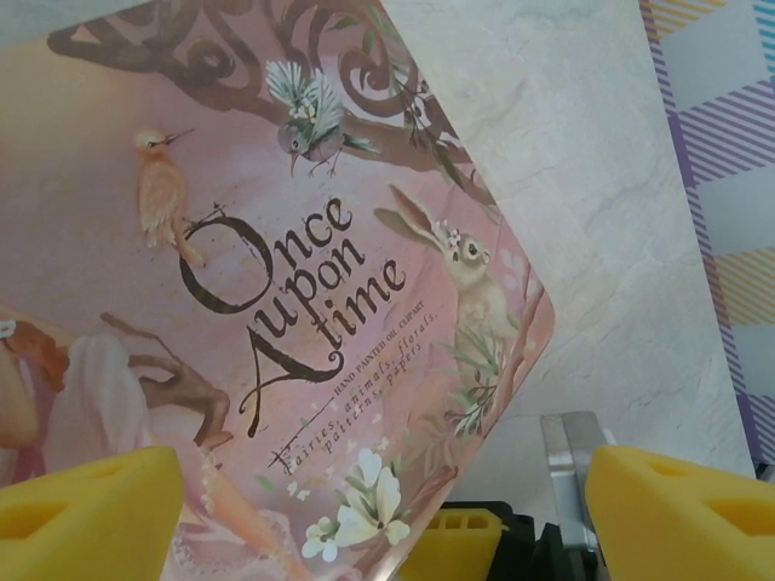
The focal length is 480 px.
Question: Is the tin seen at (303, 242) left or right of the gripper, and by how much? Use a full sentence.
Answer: The lateral move that lines the hand up with the tin seen at (303, 242) is 1.0 in left.

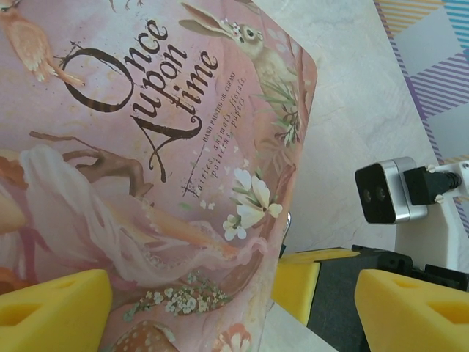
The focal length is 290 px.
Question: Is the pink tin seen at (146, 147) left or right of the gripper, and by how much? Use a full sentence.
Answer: The lateral move that lines the hand up with the pink tin seen at (146, 147) is 1.4 in left.

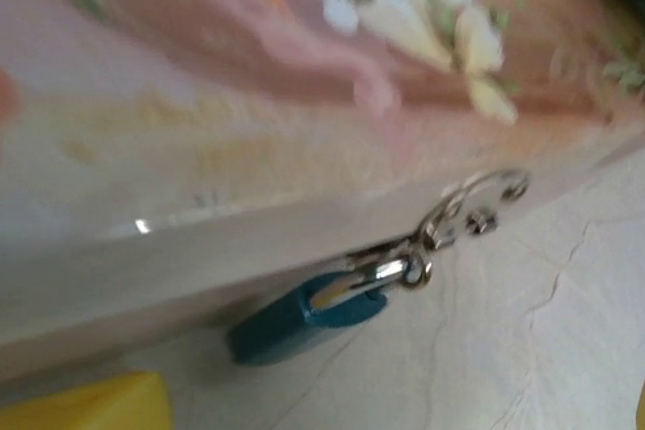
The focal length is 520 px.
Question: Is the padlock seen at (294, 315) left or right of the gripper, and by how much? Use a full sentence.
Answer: The lateral move that lines the hand up with the padlock seen at (294, 315) is 0.8 in left.

